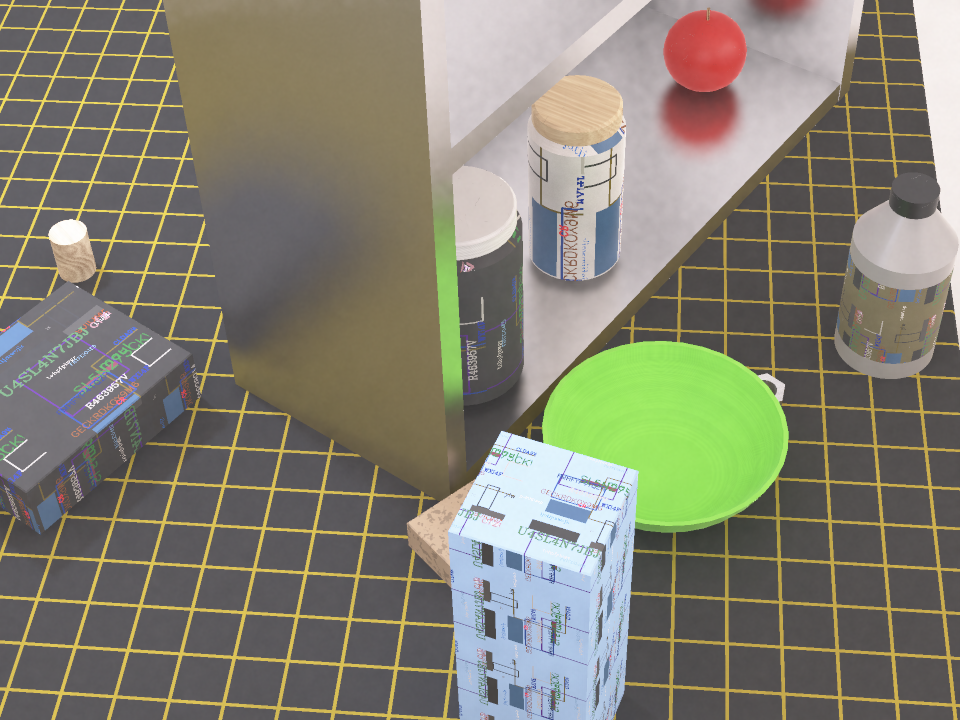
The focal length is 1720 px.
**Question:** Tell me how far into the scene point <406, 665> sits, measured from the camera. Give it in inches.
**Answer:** about 40 inches

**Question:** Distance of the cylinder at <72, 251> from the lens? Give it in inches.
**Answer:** about 48 inches

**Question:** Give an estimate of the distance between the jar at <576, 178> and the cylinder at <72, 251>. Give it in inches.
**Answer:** about 14 inches

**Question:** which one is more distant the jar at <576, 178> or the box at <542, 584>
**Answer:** the jar

